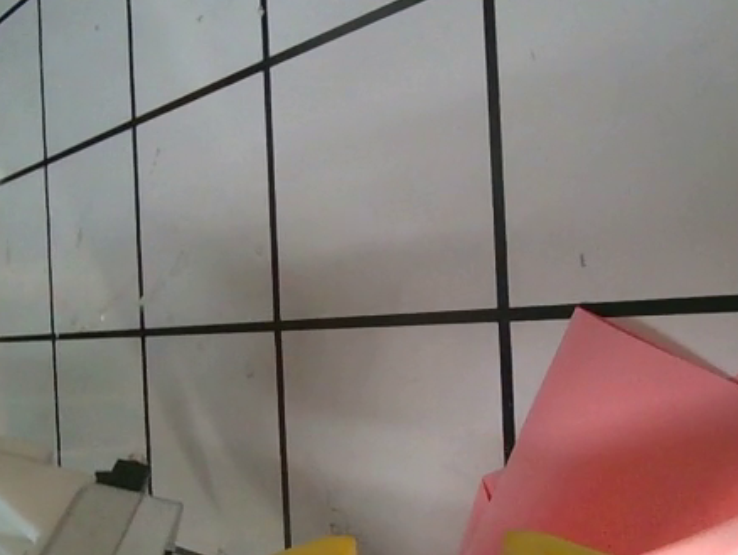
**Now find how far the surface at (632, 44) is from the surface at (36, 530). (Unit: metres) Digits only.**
0.177

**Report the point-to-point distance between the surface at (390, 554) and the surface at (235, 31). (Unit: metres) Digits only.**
0.208

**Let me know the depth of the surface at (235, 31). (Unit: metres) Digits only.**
0.276

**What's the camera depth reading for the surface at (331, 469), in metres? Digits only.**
0.234

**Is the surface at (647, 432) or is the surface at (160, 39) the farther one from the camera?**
surface at (160, 39)

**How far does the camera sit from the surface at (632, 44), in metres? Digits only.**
0.164

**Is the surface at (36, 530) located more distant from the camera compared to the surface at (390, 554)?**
No

